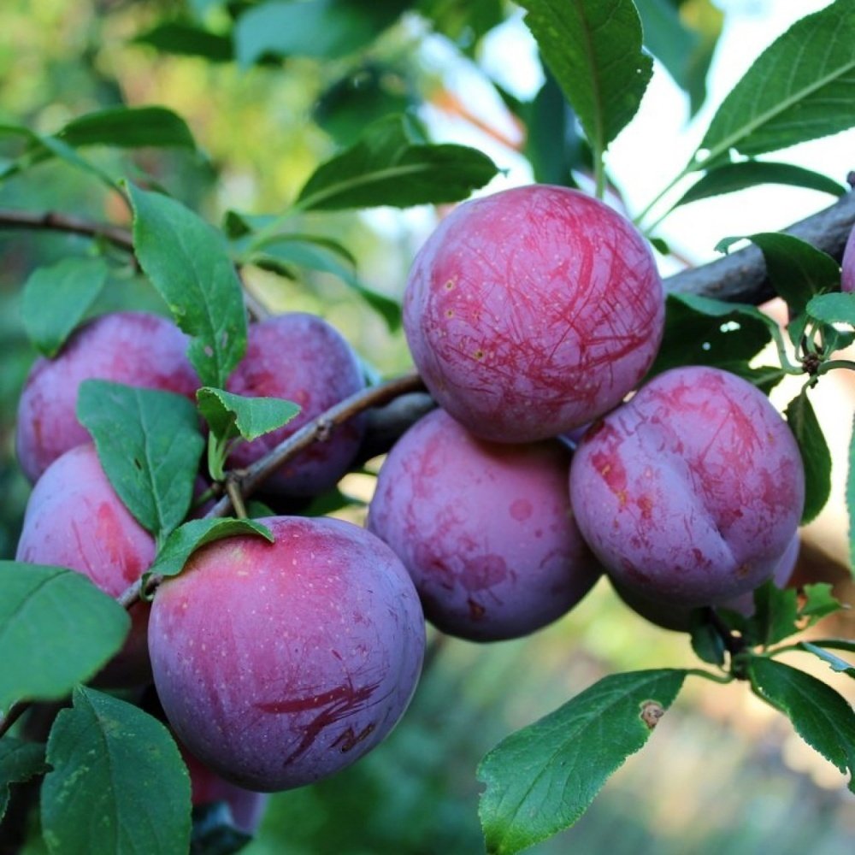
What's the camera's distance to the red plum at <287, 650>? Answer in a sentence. From where the picture was taken, the red plum at <287, 650> is about 24.1 cm away.
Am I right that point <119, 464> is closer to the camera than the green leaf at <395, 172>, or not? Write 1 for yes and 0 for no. 1
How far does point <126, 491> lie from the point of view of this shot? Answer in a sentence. The depth of point <126, 491> is 27.1 cm.
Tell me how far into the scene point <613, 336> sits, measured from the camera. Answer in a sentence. The image puts point <613, 336> at a depth of 26.2 cm.
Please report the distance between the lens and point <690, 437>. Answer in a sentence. The distance between the lens and point <690, 437> is 26.3 cm.
